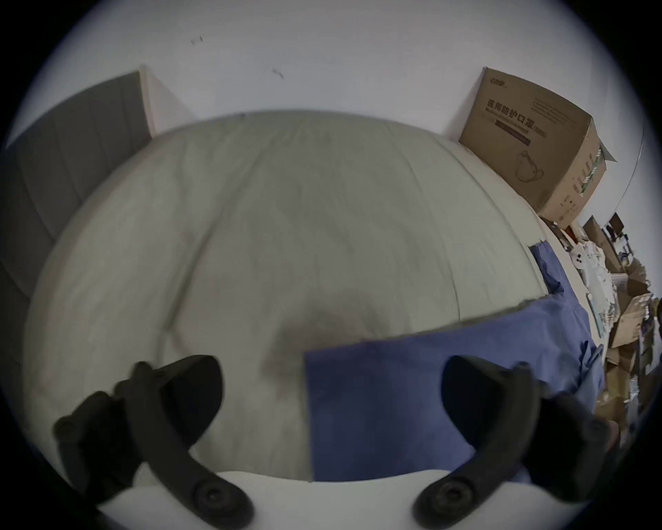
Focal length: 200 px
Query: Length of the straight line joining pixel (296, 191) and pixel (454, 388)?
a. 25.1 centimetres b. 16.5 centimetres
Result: a
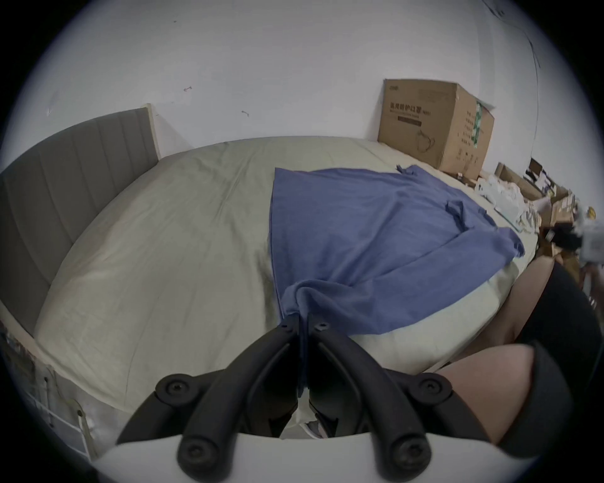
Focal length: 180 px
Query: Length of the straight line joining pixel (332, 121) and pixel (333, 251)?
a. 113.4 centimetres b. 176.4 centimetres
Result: a
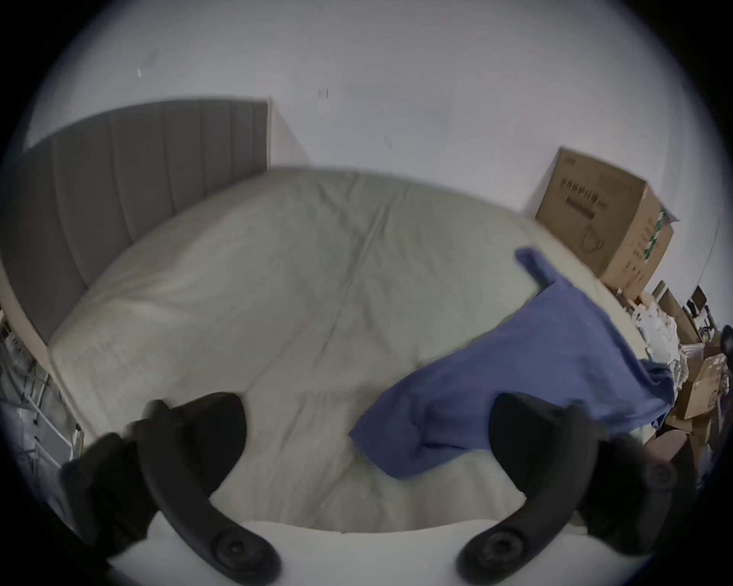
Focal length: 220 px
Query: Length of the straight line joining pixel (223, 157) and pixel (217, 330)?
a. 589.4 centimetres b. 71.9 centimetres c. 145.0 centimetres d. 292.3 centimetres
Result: b
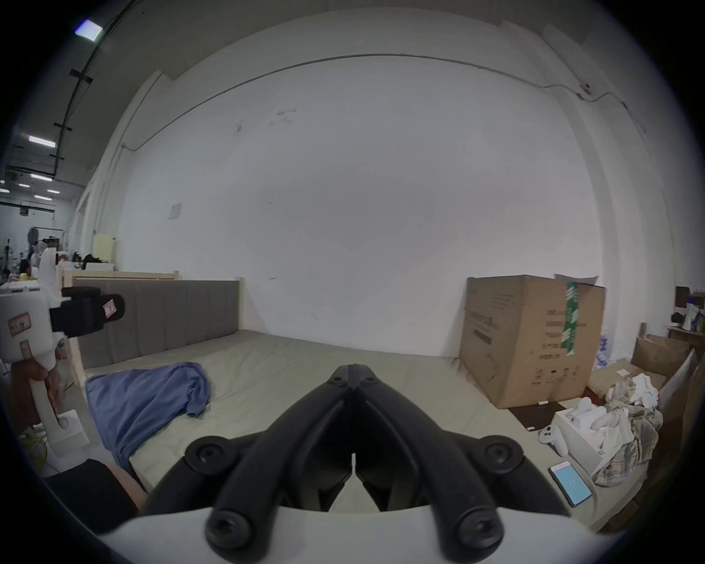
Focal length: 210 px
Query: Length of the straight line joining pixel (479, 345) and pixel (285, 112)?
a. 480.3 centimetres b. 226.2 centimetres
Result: b
